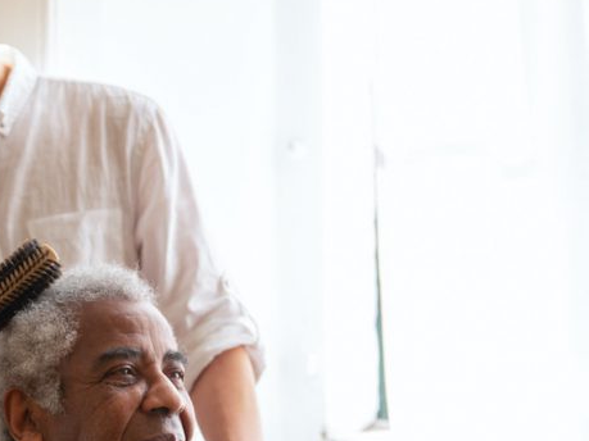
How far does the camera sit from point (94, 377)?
50.8 inches

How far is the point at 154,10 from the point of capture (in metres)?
2.17

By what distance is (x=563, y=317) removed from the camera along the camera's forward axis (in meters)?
1.70

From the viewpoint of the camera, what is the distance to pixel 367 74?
2317 millimetres

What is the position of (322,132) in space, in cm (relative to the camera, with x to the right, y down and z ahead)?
(6, -18, 233)

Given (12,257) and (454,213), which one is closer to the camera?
(12,257)

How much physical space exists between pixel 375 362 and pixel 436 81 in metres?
0.71

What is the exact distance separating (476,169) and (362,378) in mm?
653

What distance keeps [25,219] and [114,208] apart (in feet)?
0.43

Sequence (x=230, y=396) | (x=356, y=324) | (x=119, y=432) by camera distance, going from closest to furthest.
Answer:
(x=119, y=432)
(x=230, y=396)
(x=356, y=324)

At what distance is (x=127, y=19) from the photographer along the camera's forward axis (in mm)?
2099

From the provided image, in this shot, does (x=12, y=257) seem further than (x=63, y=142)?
No

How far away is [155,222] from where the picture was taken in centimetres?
161

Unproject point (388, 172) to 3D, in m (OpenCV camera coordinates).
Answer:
(0.15, -0.07, 1.82)

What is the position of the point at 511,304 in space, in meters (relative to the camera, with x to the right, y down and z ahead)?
(0.32, 0.13, 1.74)

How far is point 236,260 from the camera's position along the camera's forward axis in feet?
7.24

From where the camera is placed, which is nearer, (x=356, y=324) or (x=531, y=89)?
(x=531, y=89)

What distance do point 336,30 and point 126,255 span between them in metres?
0.88

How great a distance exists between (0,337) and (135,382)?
185 millimetres

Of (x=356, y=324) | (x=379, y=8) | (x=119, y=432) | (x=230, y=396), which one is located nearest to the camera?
(x=119, y=432)

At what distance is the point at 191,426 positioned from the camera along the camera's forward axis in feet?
4.42

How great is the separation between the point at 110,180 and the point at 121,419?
47cm

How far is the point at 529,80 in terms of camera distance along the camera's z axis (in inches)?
69.0
